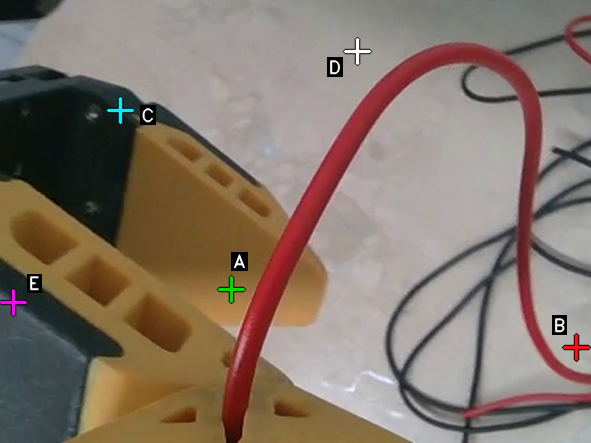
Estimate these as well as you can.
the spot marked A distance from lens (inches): 6.4
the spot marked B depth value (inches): 12.7
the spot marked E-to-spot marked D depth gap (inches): 13.2
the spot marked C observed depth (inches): 6.1
